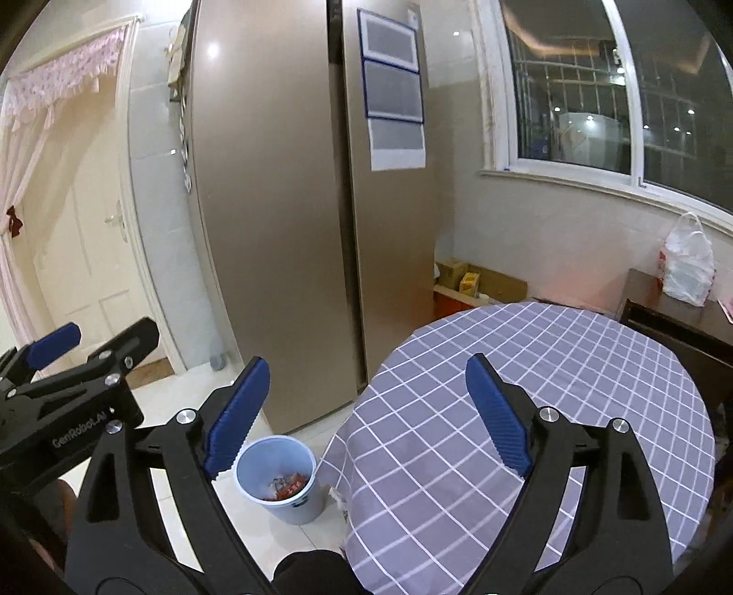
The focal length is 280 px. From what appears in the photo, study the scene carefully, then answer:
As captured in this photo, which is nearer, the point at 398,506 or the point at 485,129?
the point at 398,506

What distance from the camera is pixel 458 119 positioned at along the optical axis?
4.157ft

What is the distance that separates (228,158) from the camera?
60.0 cm

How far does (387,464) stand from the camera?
0.23 metres

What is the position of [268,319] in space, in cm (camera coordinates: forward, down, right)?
(80.4, 11.1, -29.8)

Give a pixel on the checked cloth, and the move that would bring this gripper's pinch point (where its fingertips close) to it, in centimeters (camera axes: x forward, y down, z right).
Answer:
[435,427], offset (14.4, 12.2, 7.2)

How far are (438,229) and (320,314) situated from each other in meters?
1.00

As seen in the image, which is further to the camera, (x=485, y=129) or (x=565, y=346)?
(x=485, y=129)

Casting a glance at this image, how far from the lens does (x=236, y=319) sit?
74.1 centimetres

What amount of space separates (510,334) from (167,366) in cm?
179.1

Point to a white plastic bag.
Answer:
(685,270)

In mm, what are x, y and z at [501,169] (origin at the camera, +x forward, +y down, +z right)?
(1210, -558, 660)

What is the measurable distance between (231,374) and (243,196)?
3.537 ft

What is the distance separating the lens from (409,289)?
1178 mm

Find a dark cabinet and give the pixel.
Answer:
(651, 298)

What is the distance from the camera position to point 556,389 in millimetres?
291

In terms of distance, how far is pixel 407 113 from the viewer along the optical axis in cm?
89.7

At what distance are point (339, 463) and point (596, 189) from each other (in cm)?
126.3

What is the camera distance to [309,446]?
950mm

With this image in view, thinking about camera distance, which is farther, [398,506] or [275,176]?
[275,176]
